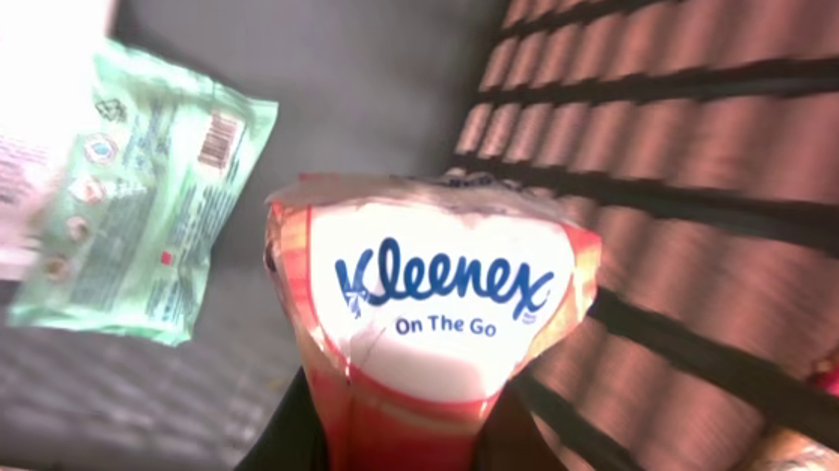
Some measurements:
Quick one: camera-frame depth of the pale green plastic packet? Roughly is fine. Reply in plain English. The camera is 23 centimetres from the pale green plastic packet.
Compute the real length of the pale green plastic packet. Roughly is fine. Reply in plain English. I'd say 13 centimetres.
